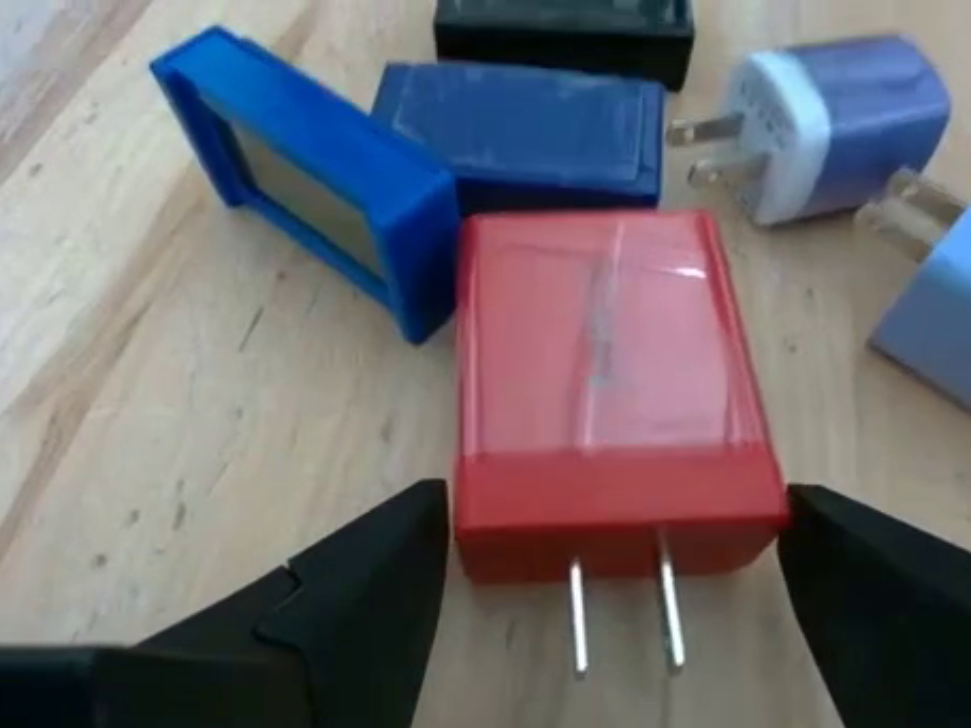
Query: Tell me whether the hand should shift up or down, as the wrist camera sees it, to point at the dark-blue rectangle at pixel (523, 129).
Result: up
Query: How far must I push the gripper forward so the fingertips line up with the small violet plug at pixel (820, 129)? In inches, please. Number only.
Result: 1.6
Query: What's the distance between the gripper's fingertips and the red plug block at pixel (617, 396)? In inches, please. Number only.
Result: 0.8
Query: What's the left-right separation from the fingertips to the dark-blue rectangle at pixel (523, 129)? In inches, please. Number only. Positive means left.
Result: 0.6
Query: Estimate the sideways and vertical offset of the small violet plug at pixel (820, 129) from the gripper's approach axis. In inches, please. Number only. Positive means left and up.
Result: [-1.6, 2.2]
